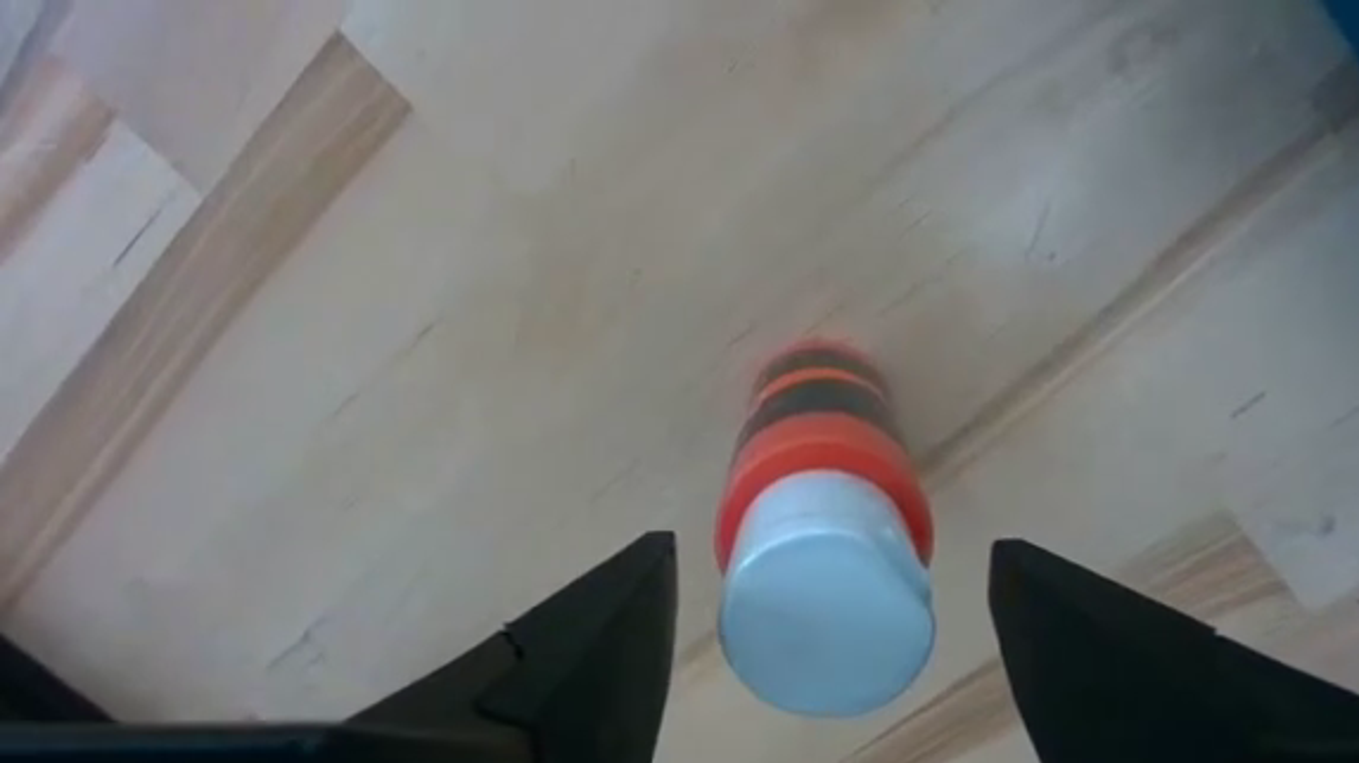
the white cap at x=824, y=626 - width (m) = 0.025
